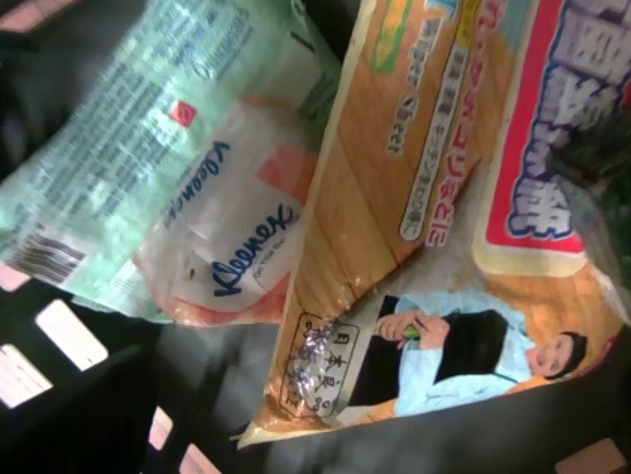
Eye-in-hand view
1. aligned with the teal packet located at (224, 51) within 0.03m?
No
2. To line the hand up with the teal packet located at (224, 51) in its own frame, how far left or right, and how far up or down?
Left by 3.8cm, then up by 5.4cm
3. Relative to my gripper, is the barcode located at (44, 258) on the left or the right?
Left
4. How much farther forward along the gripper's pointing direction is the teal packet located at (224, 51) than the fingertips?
5.2cm
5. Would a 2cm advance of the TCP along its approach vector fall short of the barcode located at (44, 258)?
Yes
